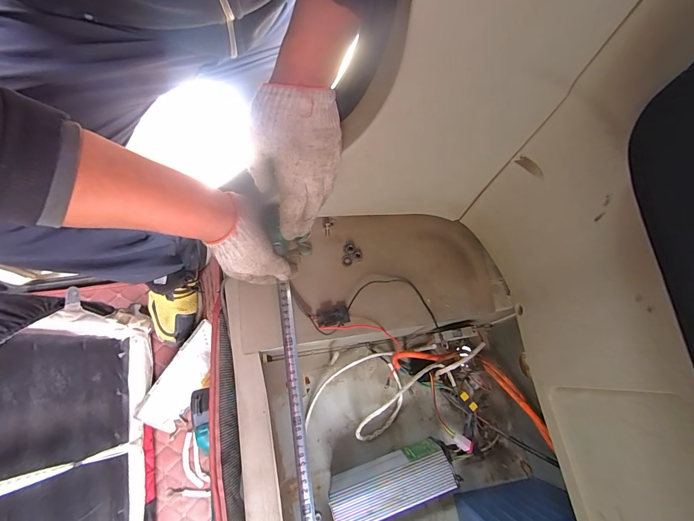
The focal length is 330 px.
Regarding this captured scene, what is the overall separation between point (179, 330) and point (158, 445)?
8.68 inches

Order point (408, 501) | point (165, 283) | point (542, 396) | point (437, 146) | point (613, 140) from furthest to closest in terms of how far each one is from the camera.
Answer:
point (165, 283) → point (408, 501) → point (542, 396) → point (437, 146) → point (613, 140)

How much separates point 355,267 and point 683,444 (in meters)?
0.385

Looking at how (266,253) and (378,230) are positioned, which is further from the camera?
(378,230)

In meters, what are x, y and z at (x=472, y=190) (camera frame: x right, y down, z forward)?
(0.167, -0.094, 0.444)

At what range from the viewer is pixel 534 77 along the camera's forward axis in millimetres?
286

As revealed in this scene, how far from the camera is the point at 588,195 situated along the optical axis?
320 millimetres

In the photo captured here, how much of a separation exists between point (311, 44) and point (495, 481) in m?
0.780

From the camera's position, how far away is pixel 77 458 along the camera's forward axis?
0.514 metres

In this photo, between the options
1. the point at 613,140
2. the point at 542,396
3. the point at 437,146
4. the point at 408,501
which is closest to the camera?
the point at 613,140

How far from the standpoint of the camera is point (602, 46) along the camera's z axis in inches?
9.70

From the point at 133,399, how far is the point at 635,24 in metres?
0.849

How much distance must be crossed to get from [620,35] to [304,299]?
415 millimetres

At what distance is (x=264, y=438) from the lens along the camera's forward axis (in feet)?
1.391

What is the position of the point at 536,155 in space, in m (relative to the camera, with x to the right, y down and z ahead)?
(0.197, -0.109, 0.345)

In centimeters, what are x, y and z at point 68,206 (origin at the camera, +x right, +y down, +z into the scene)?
(-24.2, -4.7, 28.9)

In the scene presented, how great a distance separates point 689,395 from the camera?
0.271 m

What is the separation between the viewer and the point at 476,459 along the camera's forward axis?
64.1 cm

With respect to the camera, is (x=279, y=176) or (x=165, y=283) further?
(x=165, y=283)

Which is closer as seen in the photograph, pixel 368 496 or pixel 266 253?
pixel 266 253

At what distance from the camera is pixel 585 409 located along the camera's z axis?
380mm

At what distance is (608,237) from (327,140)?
11.34 inches

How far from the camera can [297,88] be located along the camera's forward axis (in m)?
0.321
